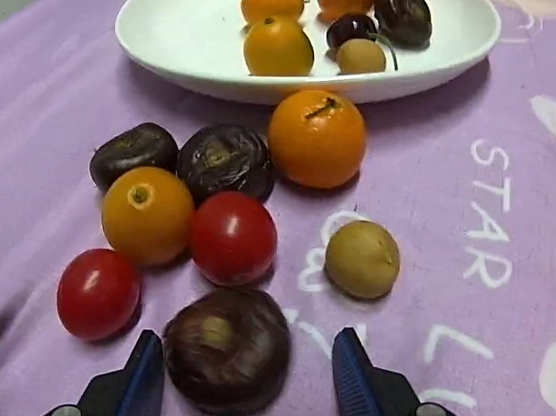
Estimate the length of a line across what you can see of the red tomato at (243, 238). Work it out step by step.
Physical size ≈ 2.9 cm
Endpoints: (189, 238), (278, 238)
Size in the image = 278 − 189 = 89 px
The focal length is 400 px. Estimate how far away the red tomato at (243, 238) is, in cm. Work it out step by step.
Distance from the camera = focal length × physical size / size in the image = 400 × 2.9 / 89 = 13.0 cm
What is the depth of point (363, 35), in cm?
19.2
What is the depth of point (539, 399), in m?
0.101
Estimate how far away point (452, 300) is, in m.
0.128
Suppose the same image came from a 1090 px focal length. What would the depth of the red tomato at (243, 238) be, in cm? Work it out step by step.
Distance from the camera = focal length × physical size / size in the image = 1090 × 2.9 / 89 = 35.5 cm
